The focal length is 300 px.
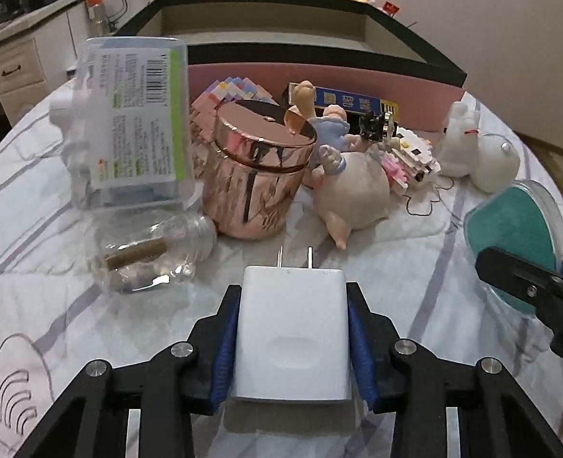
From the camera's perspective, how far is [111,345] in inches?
4.03

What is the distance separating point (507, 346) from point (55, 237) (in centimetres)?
25.0

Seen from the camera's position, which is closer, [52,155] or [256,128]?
[256,128]

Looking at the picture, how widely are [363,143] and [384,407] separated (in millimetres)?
127

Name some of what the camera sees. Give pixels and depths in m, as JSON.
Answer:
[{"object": "rose-gold canister", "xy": [256, 177], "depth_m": 0.117}, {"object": "white charger", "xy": [292, 333], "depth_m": 0.095}]

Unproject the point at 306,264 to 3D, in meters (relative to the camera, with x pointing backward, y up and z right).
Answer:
(-0.137, -0.016, 0.012)

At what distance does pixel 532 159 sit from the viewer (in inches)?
8.91

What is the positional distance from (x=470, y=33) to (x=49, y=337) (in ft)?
6.210

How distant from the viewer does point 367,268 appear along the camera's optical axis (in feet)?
0.459

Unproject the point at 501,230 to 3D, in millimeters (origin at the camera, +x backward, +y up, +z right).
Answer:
(-116, -2, 108)

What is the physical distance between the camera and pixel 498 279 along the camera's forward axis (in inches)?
4.59

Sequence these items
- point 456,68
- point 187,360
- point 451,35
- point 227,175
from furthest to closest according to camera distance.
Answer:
point 451,35, point 456,68, point 227,175, point 187,360

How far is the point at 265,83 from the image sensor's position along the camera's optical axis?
172 millimetres

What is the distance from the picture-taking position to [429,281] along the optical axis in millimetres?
137

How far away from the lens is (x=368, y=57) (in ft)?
0.543

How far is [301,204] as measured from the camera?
6.29 inches

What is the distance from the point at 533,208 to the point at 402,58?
133 mm

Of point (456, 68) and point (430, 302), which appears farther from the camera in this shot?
point (456, 68)
